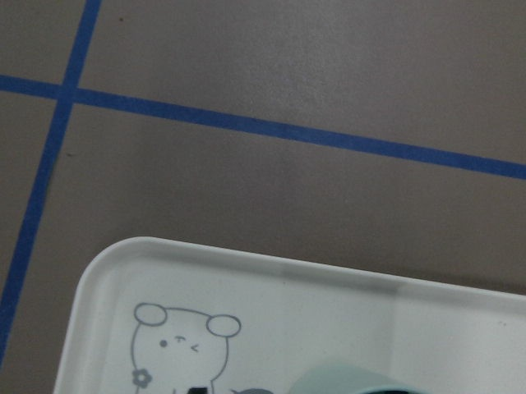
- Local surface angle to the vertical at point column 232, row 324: 89°
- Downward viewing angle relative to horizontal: 79°
